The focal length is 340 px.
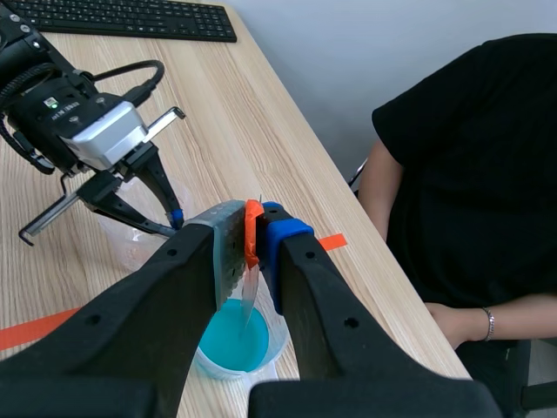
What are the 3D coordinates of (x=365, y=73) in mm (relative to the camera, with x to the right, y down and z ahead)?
(201, -331, 840)

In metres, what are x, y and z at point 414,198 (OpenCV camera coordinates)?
(0.249, -0.016, 0.647)

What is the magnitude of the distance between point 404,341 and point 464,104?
393 mm

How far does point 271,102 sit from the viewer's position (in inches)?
25.34

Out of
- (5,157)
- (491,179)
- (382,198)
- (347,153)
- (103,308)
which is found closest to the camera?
(103,308)

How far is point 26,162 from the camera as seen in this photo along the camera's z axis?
0.429 m

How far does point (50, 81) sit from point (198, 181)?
0.240 metres

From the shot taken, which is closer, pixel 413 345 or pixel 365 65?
pixel 413 345

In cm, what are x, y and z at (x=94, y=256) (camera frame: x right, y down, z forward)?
(-21.7, 5.6, 38.7)

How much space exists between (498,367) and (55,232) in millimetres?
852

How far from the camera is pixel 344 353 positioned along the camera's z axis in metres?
0.058

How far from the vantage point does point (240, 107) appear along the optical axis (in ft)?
1.997

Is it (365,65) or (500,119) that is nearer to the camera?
(500,119)

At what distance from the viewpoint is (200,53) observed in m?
0.668

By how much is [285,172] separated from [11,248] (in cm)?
36.4

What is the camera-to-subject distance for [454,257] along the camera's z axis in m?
0.603

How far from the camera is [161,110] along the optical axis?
0.549 m

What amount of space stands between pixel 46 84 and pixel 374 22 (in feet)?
2.290

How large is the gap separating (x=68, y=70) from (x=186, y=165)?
22.5 cm

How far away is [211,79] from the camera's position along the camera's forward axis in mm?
631

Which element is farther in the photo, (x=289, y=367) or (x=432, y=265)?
(x=432, y=265)

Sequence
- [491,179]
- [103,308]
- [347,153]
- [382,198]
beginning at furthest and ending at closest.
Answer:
[347,153] → [382,198] → [491,179] → [103,308]

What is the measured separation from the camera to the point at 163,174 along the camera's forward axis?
29.5cm
